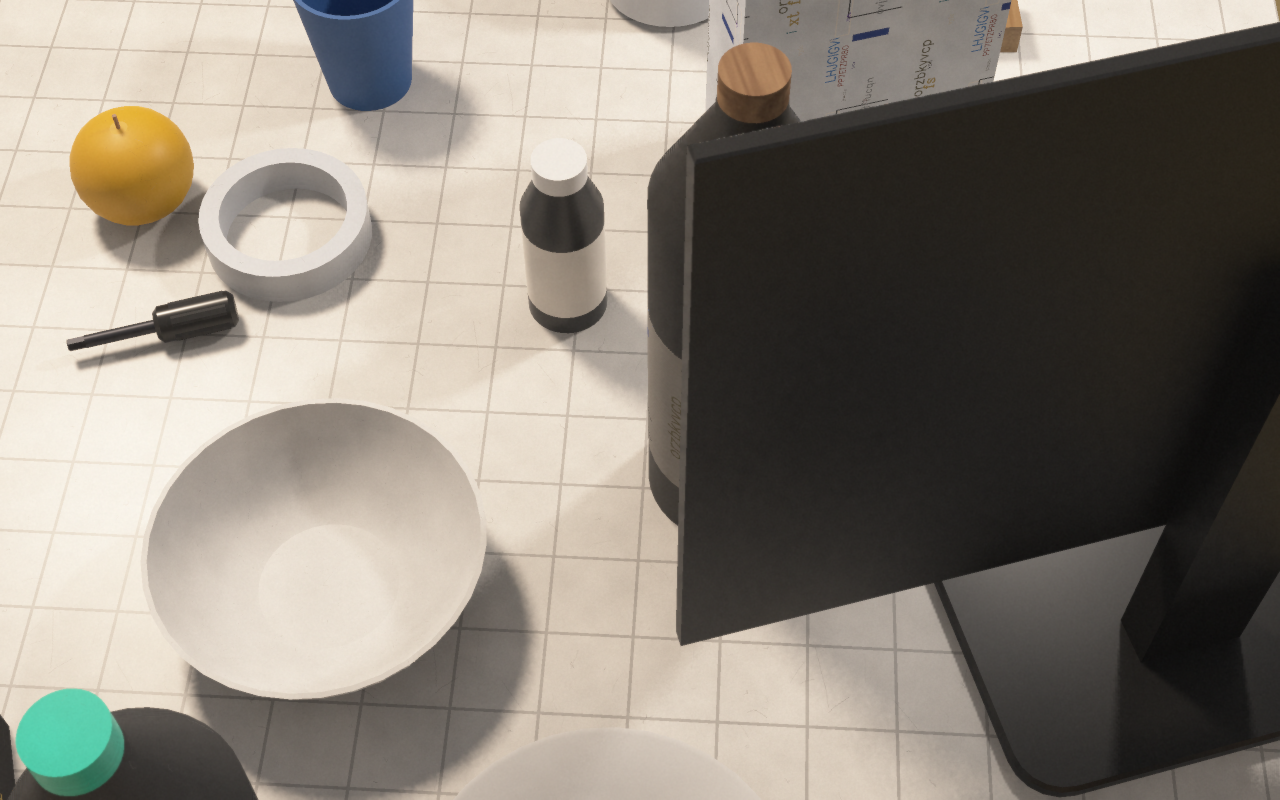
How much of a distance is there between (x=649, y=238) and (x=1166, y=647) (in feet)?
1.12

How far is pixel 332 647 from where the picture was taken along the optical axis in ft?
3.01

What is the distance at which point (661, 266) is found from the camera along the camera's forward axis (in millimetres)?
792

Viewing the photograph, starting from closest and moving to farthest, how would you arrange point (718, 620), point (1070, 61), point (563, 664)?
1. point (718, 620)
2. point (563, 664)
3. point (1070, 61)

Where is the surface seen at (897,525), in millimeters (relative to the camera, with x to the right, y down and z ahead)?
(111, 54, 765)

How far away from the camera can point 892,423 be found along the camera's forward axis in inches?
27.28

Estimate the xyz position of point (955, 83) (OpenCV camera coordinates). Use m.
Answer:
(0.187, -0.187, 1.053)

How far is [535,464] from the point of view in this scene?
3.224 ft

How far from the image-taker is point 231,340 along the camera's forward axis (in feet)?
3.38

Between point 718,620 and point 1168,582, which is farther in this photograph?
point 1168,582

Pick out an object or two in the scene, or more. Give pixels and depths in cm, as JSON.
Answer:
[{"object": "bowl", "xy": [313, 548], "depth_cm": 94.9}, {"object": "screwdriver", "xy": [173, 321], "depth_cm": 101.3}]

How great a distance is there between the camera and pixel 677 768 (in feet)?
2.84

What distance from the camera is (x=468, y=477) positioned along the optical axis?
0.92m

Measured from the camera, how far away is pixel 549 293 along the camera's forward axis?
1004mm

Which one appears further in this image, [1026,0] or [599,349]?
[1026,0]

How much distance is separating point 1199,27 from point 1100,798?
550mm

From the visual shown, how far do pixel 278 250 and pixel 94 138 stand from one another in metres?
0.12

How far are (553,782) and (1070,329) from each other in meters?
0.35
